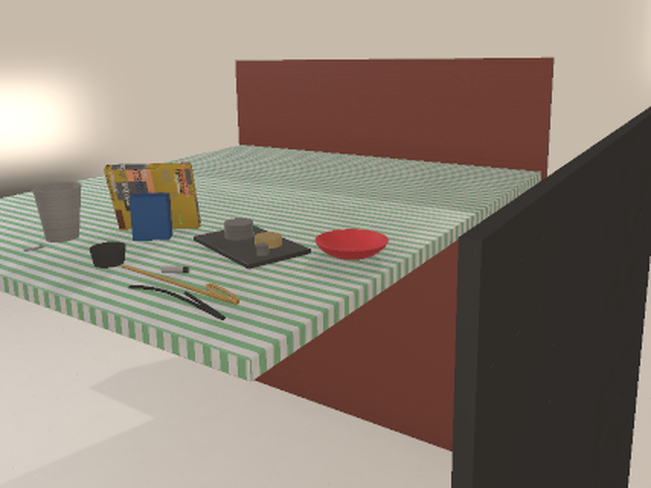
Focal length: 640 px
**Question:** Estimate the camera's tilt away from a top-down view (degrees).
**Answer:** 72°

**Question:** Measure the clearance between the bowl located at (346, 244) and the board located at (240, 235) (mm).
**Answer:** 16 mm

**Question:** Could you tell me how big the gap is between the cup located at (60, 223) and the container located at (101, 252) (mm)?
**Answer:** 138 mm

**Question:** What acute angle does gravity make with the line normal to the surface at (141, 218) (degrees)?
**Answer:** 90°

